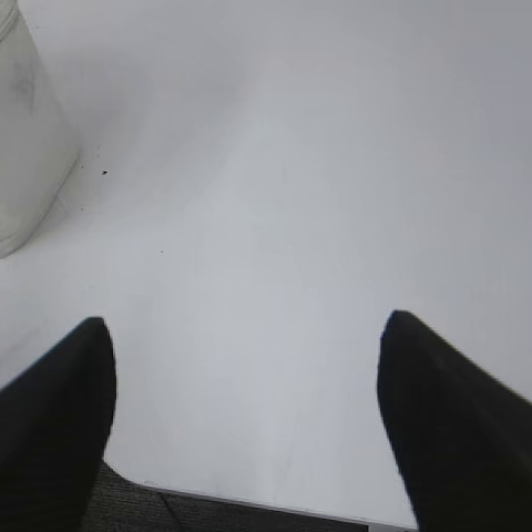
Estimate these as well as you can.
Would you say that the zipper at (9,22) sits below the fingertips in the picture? No.
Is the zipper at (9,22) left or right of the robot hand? For alignment with the zipper at (9,22), the direction of travel is left.
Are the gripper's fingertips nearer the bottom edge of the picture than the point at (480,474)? No.
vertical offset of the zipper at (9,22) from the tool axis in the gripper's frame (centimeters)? For the arm to point straight at the zipper at (9,22), its up/down shift in the gripper's frame is 5.9 cm up.
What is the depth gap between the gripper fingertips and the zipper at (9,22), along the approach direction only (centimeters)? The gripper's remaining advance to be level with the zipper at (9,22) is 24.9 cm.
